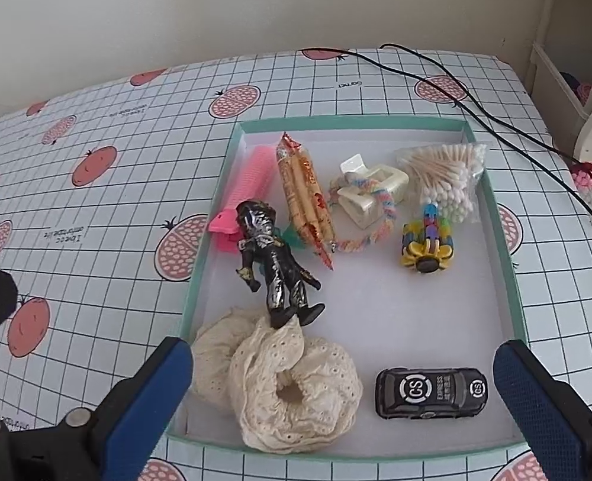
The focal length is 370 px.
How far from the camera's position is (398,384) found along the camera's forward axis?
0.20 m

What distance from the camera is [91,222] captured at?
1.132 feet

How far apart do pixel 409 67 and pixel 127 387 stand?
47.2 centimetres

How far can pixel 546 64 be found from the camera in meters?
0.42

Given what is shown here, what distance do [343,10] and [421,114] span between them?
0.25 m

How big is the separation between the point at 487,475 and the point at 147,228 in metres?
0.34

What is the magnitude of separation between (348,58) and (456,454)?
1.525 feet

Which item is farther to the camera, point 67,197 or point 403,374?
point 67,197

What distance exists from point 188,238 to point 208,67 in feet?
0.99

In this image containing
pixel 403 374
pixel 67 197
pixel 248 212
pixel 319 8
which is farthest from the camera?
pixel 319 8

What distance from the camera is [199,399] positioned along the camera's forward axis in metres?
0.23

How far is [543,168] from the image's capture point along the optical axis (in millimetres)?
295

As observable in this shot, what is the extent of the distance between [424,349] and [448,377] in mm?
36

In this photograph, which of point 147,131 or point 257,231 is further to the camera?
point 147,131

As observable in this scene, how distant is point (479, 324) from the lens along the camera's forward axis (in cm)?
23.2

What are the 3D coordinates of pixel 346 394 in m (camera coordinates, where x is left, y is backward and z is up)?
(-0.028, -0.199, -0.090)

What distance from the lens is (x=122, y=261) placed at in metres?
0.31

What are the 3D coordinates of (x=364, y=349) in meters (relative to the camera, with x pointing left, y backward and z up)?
(-0.045, -0.237, -0.074)

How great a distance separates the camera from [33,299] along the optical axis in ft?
0.99

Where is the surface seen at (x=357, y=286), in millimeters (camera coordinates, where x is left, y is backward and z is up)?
(-45, -264, -34)

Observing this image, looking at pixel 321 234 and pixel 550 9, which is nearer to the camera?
pixel 321 234

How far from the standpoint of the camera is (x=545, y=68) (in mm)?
422

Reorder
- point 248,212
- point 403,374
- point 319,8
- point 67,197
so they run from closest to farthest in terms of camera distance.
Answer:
1. point 403,374
2. point 248,212
3. point 67,197
4. point 319,8
